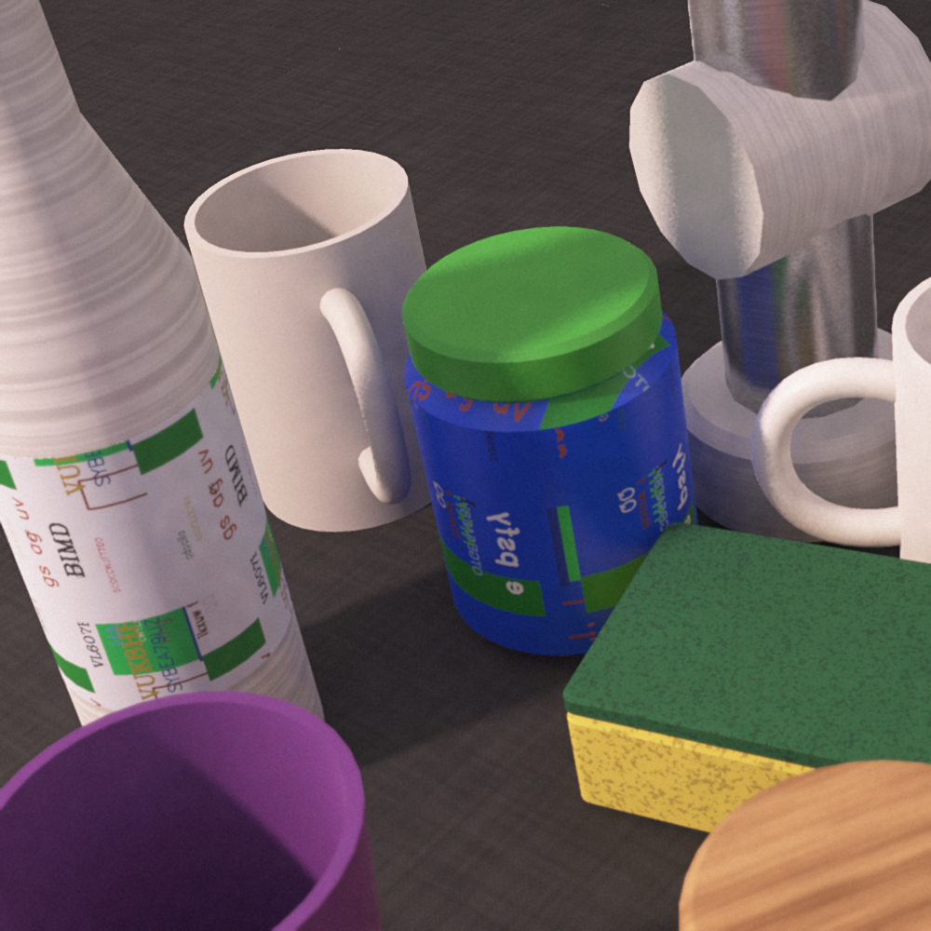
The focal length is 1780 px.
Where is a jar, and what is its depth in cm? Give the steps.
Location: (546, 428)
Endpoints: (424, 470), (684, 413)
Span in the image = sqrt((684 - 424)^2 + (470 - 413)^2) = 266 px
Physical span ≈ 6.8 cm
Depth = focal length * physical span / span in the image = 1780 * 6.8 / 266 = 45.5 cm
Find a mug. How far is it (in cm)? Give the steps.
Location: (304, 324)
Endpoints: (284, 157), (376, 525)
Span in the image = sqrt((376 - 284)^2 + (525 - 157)^2) = 379 px
Physical span ≈ 11.5 cm
Depth = focal length * physical span / span in the image = 1780 * 11.5 / 379 = 54.0 cm
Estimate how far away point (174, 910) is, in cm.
35.1
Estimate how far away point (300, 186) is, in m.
0.544
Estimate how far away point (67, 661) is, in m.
0.428
